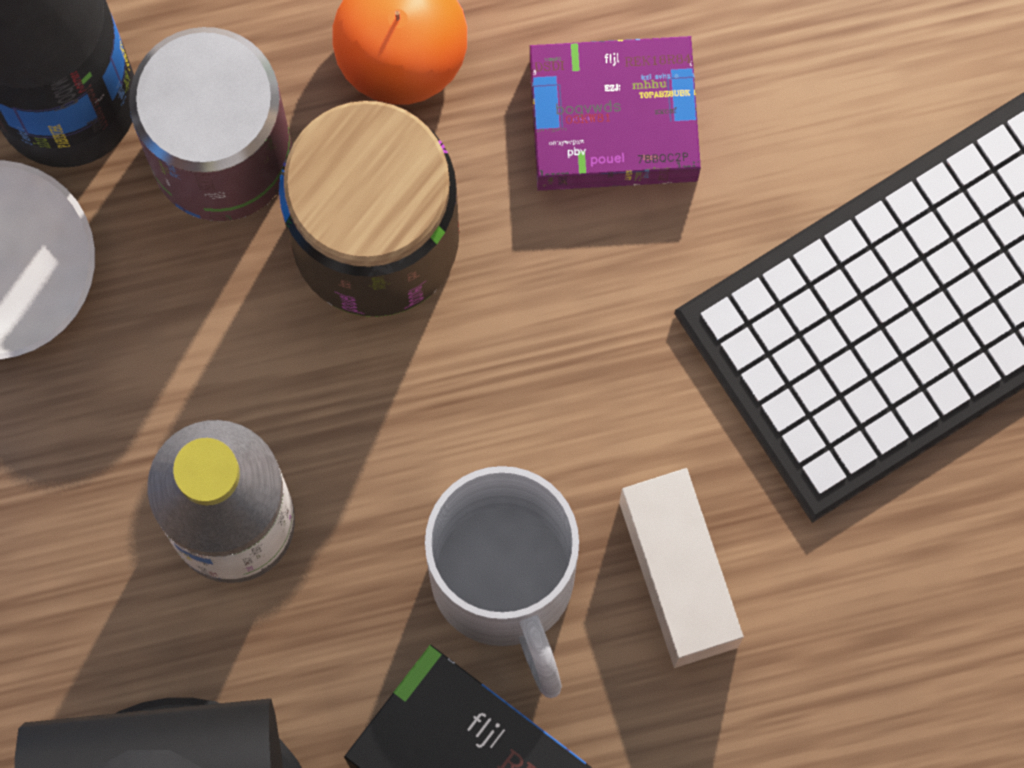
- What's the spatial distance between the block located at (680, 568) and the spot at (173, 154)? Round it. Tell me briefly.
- It's about 1 foot.
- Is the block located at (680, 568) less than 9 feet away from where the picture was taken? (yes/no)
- Yes.
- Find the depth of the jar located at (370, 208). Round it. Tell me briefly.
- Approximately 5 feet.
